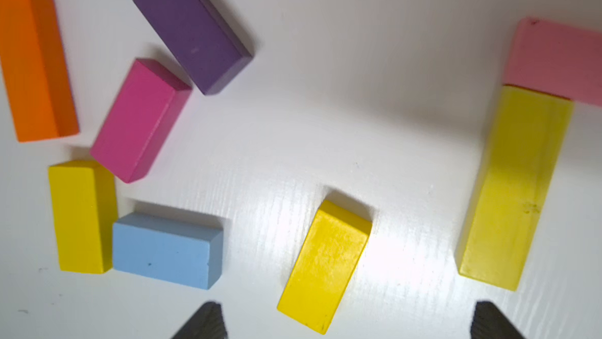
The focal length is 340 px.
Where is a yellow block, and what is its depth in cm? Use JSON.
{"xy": [533, 115], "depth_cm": 15.8}
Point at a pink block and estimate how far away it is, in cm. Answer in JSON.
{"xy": [152, 95], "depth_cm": 18.5}
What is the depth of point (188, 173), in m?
0.201
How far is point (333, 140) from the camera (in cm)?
18.7
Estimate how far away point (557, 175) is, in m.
0.174
